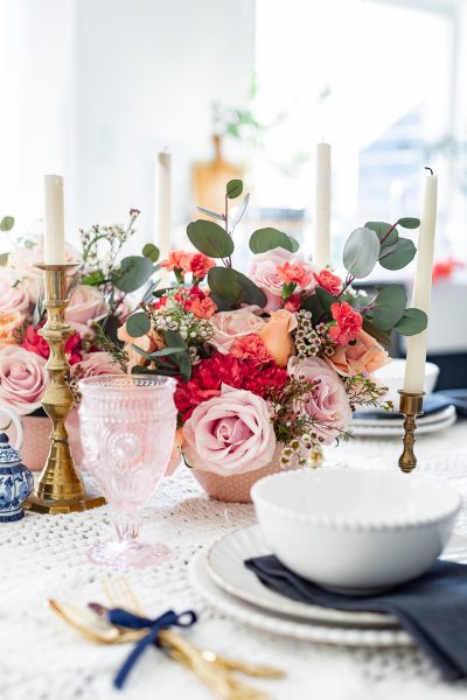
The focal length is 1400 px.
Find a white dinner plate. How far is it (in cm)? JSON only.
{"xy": [287, 622], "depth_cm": 106.9}
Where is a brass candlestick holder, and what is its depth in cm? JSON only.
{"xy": [57, 408], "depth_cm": 141.1}
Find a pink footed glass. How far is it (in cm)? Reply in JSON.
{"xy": [126, 454], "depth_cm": 124.1}
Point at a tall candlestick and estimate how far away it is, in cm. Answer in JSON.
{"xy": [423, 286], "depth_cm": 142.3}
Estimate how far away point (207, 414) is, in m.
1.337
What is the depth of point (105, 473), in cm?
124.5
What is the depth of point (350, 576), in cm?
107.4
